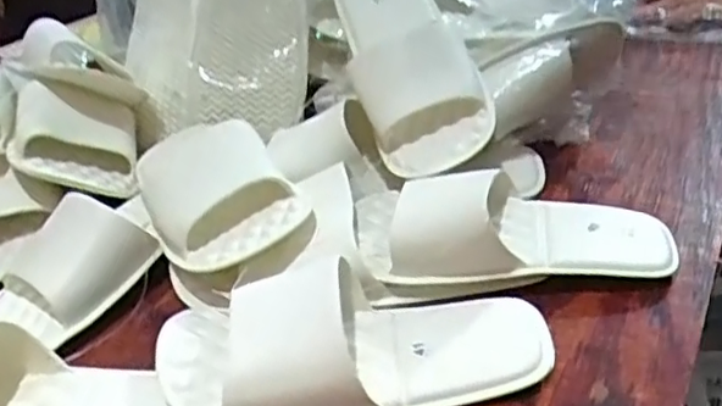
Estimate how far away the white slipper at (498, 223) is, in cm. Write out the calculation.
Edge pixels: (359, 235), (668, 227)
Real size across the line of sight ≈ 21.6 cm
Size in the image = √((668 - 359)² + (235 - 227)²) = 309 px
Focal length ≈ 740 px
Distance from the camera = focal length × real size / size in the image = 740 × 21.6 / 309 = 51.7 cm
